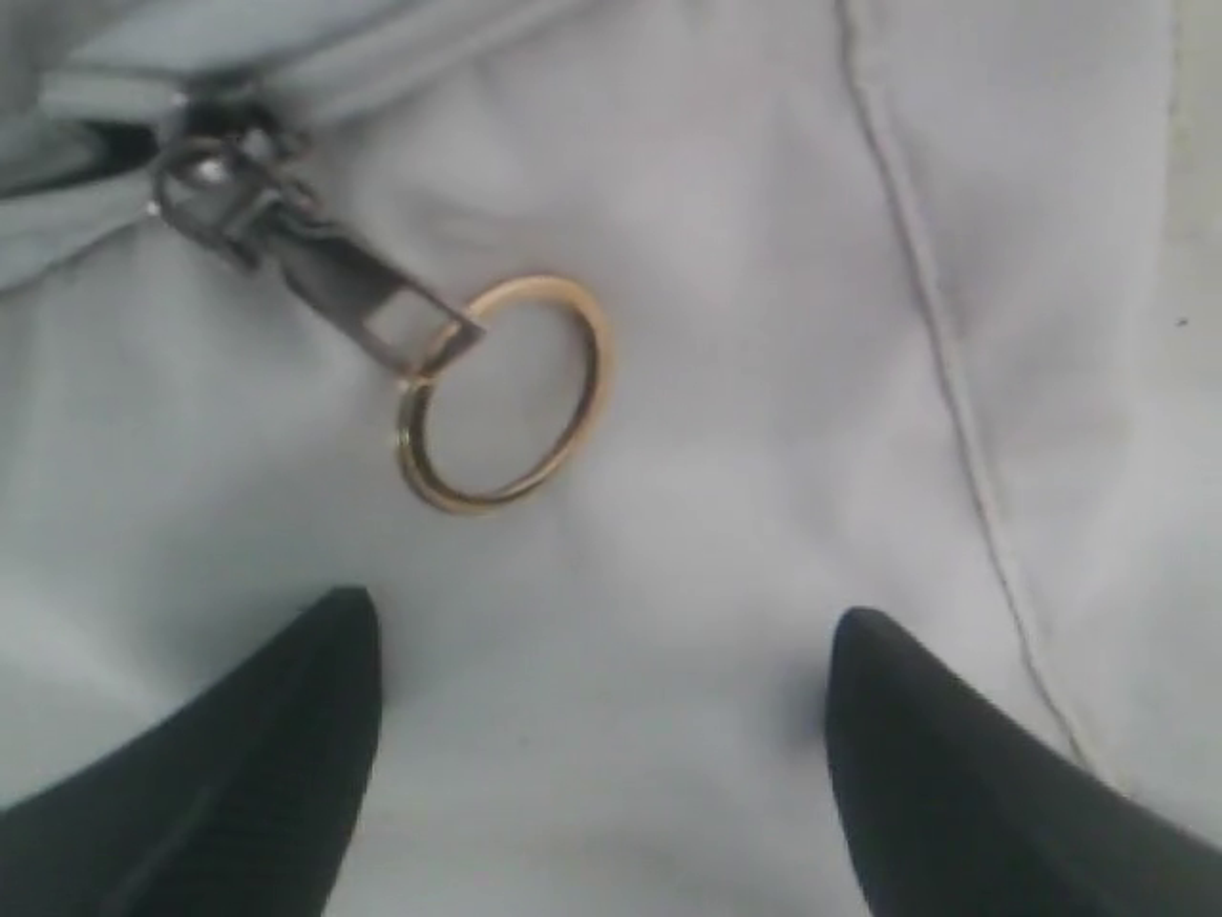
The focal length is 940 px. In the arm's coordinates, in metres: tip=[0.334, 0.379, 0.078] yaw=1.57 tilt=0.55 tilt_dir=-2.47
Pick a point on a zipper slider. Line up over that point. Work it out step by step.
Zipper slider: pixel (226, 190)
Where the gripper would land: (631, 654)
Gap right in the picture ~ -0.032 m
Gap up in the picture ~ 0.054 m
Picture right, in the arm's axes = (cos(yaw), sin(yaw)) = (cos(1.57), sin(1.57)) = (0.001, 1.000)
Picture up, in the arm's axes = (-sin(yaw), cos(yaw)) = (-1.000, 0.001)
Move = gap right * picture right + gap up * picture up = -0.032 * (0.001, 1.000) + 0.054 * (-1.000, 0.001) = (-0.054, -0.032) m
New position = tip + move = (0.334, 0.379) + (-0.054, -0.032) = (0.280, 0.347) m
Distance to move = sqrt((-0.054)**2 + (-0.032)**2) = 0.063 m
Lined up to begin with (within 0.02 m)? 0.063 >= 0.02, so no
